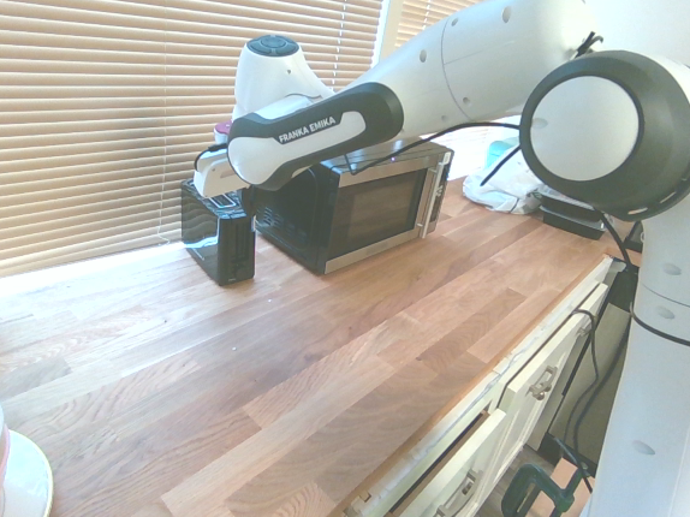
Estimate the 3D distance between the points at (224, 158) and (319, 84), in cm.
19.0
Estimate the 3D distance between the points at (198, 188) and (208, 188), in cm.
1.9
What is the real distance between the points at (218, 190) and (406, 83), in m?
0.405
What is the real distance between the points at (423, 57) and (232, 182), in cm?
41.3
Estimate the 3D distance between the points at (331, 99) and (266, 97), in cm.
17.9
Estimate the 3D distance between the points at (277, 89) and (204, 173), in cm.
17.8
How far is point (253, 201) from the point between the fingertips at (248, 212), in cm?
4.3
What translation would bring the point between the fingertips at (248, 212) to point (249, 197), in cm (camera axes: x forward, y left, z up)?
-5.1, -1.2, 2.3
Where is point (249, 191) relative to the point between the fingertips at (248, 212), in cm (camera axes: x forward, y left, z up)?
-6.4, -1.4, 3.3
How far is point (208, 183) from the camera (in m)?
0.734
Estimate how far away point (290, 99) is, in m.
0.620
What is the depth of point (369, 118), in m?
0.470
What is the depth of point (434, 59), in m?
0.440
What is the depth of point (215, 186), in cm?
75.1
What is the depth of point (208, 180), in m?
0.731
